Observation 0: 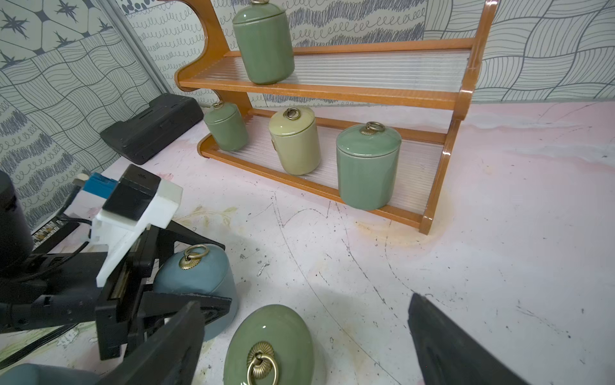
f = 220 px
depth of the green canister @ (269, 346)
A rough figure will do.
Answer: Approximately 17 cm.
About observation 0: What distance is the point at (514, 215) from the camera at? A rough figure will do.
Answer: Approximately 28 cm.
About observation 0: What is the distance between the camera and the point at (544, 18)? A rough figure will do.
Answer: Approximately 35 cm.
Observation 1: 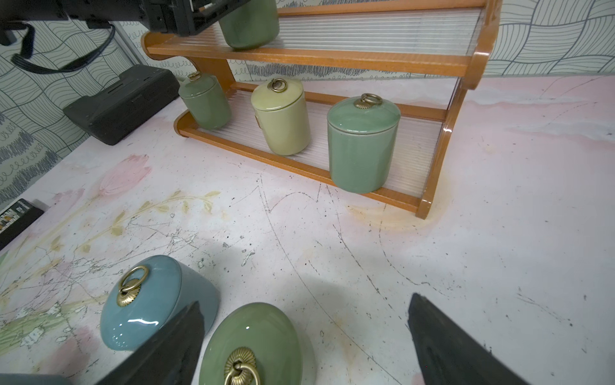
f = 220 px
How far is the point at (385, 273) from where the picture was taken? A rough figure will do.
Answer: Approximately 24 cm.
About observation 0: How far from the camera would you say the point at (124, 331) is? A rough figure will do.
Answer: Approximately 18 cm.
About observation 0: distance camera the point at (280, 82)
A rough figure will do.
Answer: Approximately 31 cm.
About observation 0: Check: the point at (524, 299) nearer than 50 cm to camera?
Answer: Yes.
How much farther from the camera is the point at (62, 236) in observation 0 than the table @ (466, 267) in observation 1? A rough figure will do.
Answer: 22 cm.
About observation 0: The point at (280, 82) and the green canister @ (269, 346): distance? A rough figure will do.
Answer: Approximately 30 cm.
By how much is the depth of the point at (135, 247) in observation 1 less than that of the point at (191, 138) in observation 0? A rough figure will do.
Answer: 28 cm.
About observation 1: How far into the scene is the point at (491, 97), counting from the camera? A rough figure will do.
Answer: Approximately 37 cm.
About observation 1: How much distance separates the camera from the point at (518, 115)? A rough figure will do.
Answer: Approximately 34 cm.
